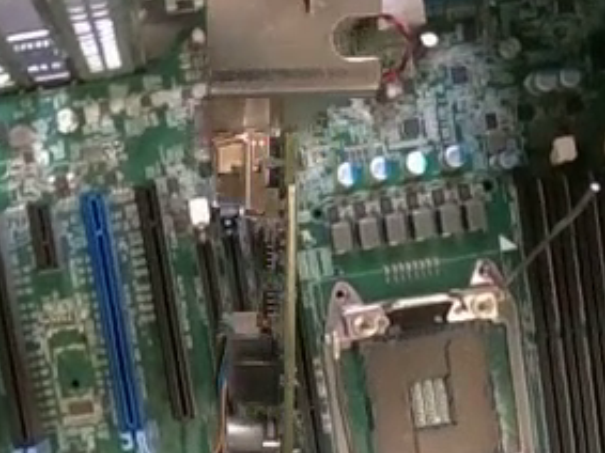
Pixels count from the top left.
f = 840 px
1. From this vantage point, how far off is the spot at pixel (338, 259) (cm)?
Around 33.0 centimeters.
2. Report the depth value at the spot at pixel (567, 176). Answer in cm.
Around 34.0 centimeters.
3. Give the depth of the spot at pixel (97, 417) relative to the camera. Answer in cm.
Around 31.2 centimeters.
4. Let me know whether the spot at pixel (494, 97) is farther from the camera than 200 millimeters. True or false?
True.
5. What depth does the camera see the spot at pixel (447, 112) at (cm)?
Around 34.0 centimeters.
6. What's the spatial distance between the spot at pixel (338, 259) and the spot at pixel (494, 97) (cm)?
Around 8.5 centimeters.
